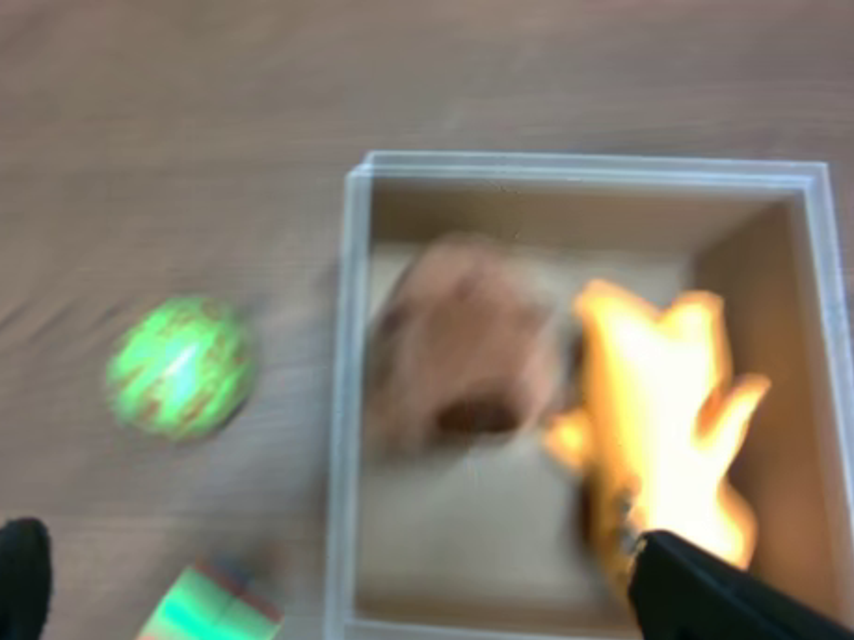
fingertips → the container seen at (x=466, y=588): 23.9 centimetres
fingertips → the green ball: 19.5 centimetres
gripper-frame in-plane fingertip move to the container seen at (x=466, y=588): right 6.1 centimetres, down 17.8 centimetres
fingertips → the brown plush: 14.1 centimetres
